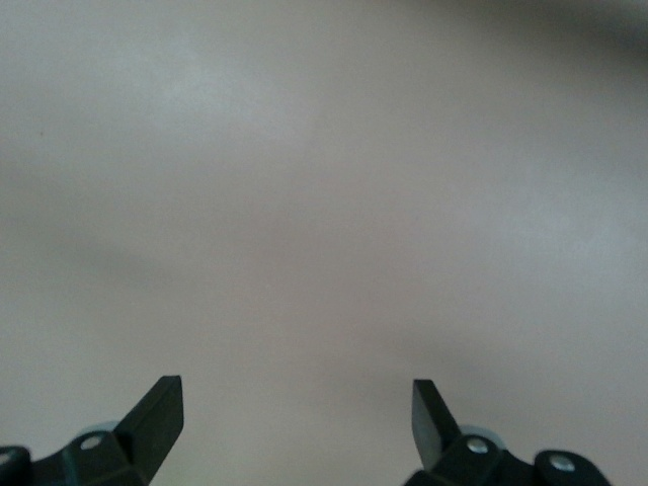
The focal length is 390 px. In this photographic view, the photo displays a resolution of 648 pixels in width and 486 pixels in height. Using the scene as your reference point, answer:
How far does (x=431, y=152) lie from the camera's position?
0.512m

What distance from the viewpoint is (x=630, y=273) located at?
20.53 inches

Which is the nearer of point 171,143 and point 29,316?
point 171,143

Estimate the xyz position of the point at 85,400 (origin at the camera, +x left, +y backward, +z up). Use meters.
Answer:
(0.355, -0.572, -0.230)

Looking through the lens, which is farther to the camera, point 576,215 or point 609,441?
point 609,441

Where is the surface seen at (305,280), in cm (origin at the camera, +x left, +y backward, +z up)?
(2.9, -53.9, -5.0)

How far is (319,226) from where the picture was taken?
0.529 m

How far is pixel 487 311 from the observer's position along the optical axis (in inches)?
21.07

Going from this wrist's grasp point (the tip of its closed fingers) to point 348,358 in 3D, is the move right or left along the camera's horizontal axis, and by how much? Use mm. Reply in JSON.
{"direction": "right", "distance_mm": 42}

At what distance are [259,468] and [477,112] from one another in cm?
58.5

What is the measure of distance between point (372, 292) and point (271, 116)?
27.0cm

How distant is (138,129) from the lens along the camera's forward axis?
1.709 feet

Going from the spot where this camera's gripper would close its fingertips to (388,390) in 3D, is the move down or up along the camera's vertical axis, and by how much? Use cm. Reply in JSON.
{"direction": "down", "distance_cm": 14.7}

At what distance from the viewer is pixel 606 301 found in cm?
52.7

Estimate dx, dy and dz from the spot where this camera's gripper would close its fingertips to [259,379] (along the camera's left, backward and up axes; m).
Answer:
(0.085, -0.395, -0.133)

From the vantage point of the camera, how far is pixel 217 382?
0.562 m

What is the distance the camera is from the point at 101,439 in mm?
106

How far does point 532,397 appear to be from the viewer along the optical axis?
547mm

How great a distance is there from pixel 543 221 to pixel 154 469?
0.532 metres

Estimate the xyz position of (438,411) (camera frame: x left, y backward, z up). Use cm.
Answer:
(-3.5, -12.2, -5.2)

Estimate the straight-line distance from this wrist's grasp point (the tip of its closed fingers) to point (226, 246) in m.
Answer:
0.398

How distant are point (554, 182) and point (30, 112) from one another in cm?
70.4

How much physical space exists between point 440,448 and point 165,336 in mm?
520

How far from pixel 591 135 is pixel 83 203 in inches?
26.93
